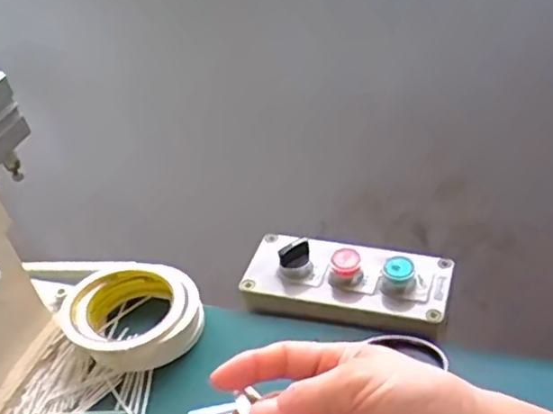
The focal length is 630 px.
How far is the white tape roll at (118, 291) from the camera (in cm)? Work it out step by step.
Endpoints: (55, 317), (205, 317)
Real span ≈ 12.0 cm
Apparent span = 205 - 55 = 150 px
Distance from the camera = focal length · real span / apparent span = 630 · 12.0 / 150 = 50.4 cm
